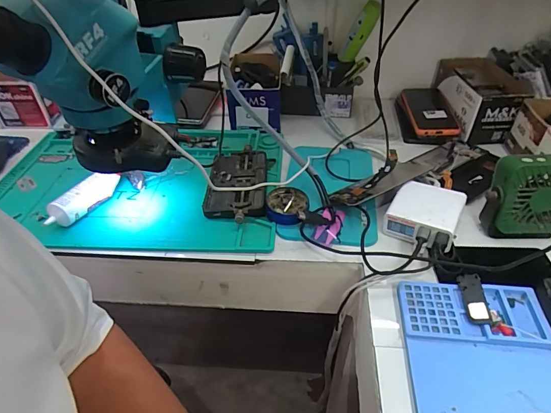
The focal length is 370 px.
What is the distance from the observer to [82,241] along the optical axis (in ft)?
1.638

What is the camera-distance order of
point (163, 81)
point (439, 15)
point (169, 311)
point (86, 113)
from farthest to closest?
1. point (169, 311)
2. point (439, 15)
3. point (163, 81)
4. point (86, 113)

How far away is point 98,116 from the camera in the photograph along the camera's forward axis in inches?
15.95

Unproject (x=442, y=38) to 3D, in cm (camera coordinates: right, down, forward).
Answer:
(33.7, -33.8, 74.1)

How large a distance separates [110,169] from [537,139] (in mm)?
614

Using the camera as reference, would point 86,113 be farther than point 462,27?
No

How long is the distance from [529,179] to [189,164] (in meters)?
0.472

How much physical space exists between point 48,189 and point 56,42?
35.7 cm

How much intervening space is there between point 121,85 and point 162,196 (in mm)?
229

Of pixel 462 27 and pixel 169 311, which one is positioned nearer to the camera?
pixel 462 27

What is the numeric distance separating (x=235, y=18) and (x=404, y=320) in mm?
457

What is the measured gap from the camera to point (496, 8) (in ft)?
2.437

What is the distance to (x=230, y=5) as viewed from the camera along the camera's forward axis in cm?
53.0

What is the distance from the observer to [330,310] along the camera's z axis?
53.6 centimetres

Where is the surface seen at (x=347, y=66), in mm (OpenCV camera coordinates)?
(137, -266, 706)

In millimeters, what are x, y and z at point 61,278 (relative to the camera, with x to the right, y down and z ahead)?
(-178, 60, 317)

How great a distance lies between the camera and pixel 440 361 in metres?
0.362

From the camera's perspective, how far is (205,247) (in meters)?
0.485

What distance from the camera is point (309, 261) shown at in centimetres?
47.1

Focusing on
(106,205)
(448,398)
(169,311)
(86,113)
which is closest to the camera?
(448,398)

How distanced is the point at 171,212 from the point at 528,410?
0.466m

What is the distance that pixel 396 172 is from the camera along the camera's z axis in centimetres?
53.5
